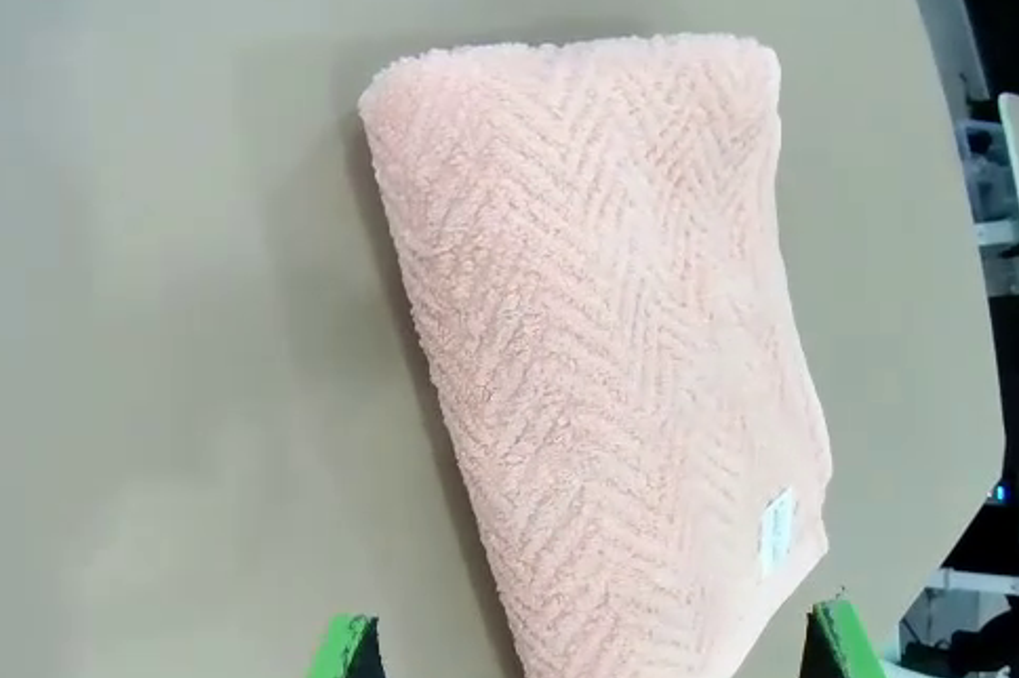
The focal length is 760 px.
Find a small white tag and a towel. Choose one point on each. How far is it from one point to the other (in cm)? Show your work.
Small white tag: pixel (777, 519), depth ≈ 33.0 cm
Towel: pixel (577, 190), depth ≈ 23.8 cm
Difference across the image ≈ 14.6 cm
Depth difference = 33.0 − 23.8 = 9.2 cm
Distance = √(difference across the image² + depth difference²) = √(14.6² + 9.2²) = 17.3 cm
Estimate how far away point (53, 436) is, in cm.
17.7
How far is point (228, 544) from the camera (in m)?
0.22
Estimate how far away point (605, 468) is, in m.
0.25
